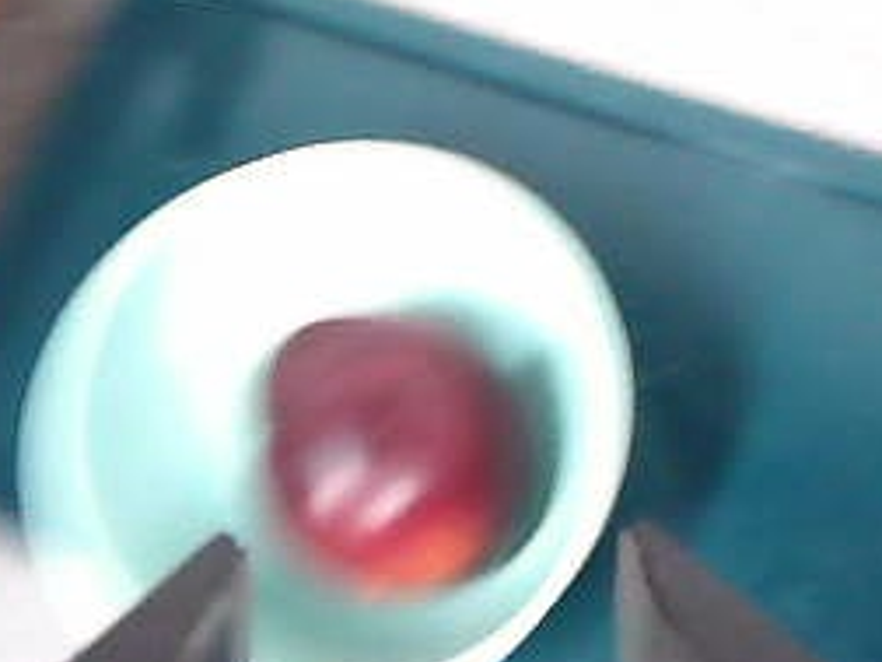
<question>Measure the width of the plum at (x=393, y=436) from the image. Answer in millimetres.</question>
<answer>Approximately 52 millimetres</answer>
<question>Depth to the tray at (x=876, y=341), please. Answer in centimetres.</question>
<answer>Approximately 35.5 centimetres</answer>
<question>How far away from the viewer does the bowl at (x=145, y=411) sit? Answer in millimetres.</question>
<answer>Approximately 341 millimetres</answer>
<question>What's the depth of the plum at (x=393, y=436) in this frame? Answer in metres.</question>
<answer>Approximately 0.311 metres</answer>
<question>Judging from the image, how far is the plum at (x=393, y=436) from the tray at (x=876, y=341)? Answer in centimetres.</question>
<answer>Approximately 11.7 centimetres</answer>
